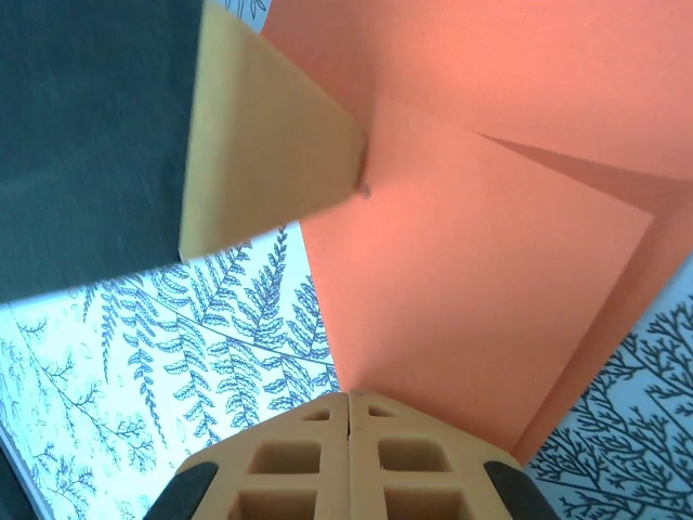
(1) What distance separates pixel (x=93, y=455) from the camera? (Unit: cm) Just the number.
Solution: 18.3
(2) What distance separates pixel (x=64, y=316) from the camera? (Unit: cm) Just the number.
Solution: 19.0
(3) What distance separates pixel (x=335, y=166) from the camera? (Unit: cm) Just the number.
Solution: 7.9
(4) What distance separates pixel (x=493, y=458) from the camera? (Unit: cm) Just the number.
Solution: 6.5
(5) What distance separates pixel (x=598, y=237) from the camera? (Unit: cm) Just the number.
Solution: 6.3
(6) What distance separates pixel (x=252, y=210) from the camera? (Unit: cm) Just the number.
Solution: 6.5
